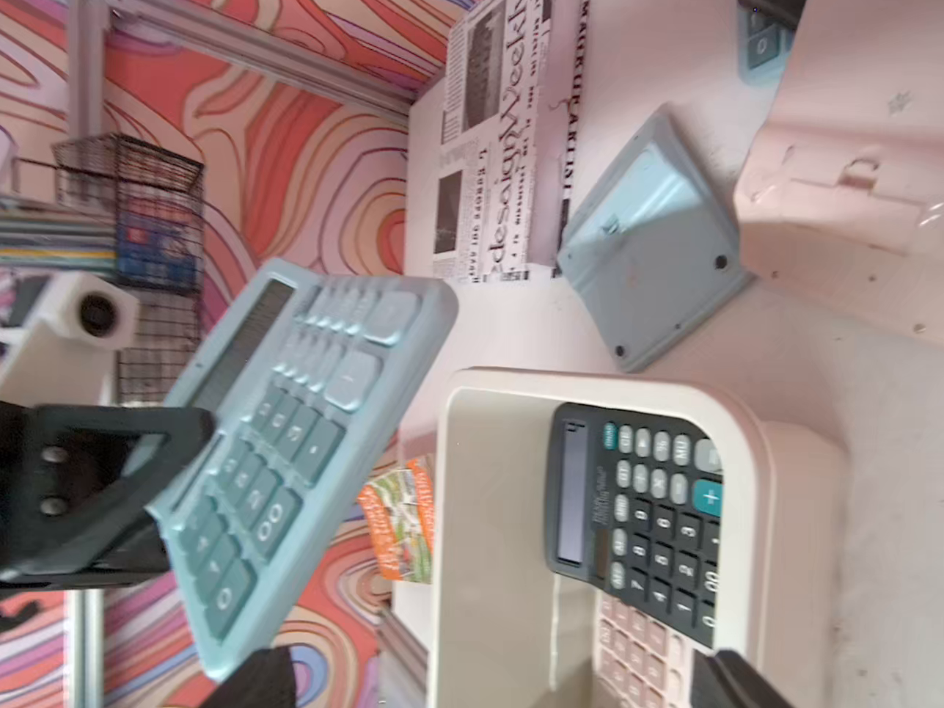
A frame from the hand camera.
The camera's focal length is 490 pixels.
When painting this scene from back to front, would the light blue calculator at pixel (309,367) be painted before the black calculator at pixel (631,465)?
A) no
B) yes
-> A)
Does moving the light blue calculator at pixel (309,367) rightward, as the camera sees it, eat into the gap between it and the black calculator at pixel (631,465)?
A) yes
B) no
-> A)
To move the light blue calculator at pixel (309,367) onto the spot of the black calculator at pixel (631,465) by the shortest path, which way does it go in the image, left or right?
A) right
B) left
-> A)
